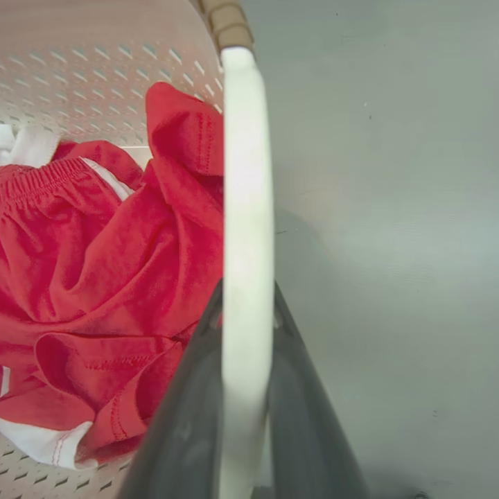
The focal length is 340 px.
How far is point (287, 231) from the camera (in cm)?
23.1
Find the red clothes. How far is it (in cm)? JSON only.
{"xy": [59, 263], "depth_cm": 17.7}
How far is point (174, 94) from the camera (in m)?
0.162
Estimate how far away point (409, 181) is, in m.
0.215
